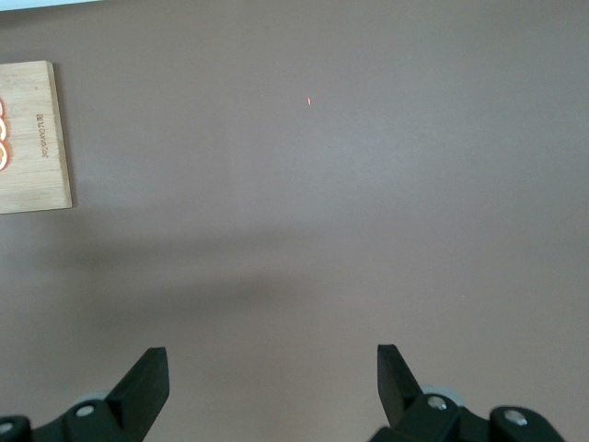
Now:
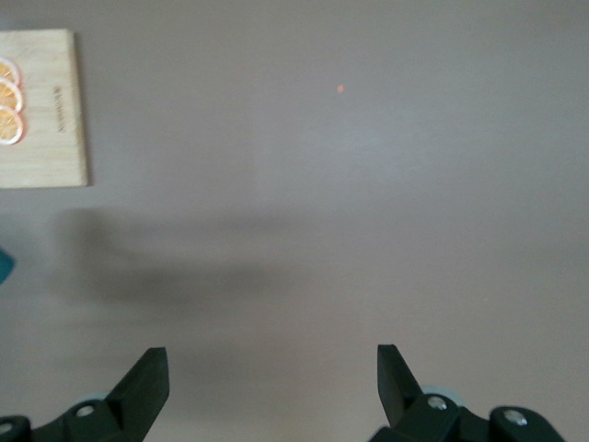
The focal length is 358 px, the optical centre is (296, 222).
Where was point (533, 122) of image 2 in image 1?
[492, 122]
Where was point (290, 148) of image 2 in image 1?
[263, 160]
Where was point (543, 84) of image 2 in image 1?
[499, 86]
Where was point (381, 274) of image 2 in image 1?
[358, 276]
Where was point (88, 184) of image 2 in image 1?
[72, 206]
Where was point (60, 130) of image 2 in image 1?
[43, 155]
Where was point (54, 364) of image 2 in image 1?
[47, 382]
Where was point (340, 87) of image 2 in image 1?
[308, 99]
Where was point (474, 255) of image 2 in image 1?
[447, 252]
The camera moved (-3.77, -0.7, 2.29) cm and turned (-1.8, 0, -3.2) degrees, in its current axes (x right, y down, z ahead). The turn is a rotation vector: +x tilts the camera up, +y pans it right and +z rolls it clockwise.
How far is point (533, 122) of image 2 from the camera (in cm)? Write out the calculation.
Same point in image 1: (492, 122)
Lens distortion: small
With the camera's turn undone = (492, 122) rotated by (1.8, 0, 3.2) degrees = (499, 121)
Parallax in x = 499 − 533 = -34 px
Pixels from centre = 499 − 296 = 203 px
Depth = (focal length × move right − pixels from centre × move ahead) / parallax = (358 × (-3.77) − 203 × 2.29) / (-34) = (-1349.66 − 464.87) / (-34) = -1814.53 / (-34) = 53.4 cm
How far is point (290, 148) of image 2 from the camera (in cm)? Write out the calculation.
Same point in image 1: (263, 160)
Lens distortion: small
With the camera's turn undone = (263, 160) rotated by (1.8, 0, 3.2) degrees = (267, 147)
Parallax in x = 267 − 290 = -23 px
Pixels from centre = 267 − 296 = -29 px
Depth = (focal length × move right − pixels from centre × move ahead) / parallax = (358 × (-3.77) − (-29) × 2.29) / (-23) = (-1349.66 − (-66.41)) / (-23) = -1283.25 / (-23) = 55.8 cm
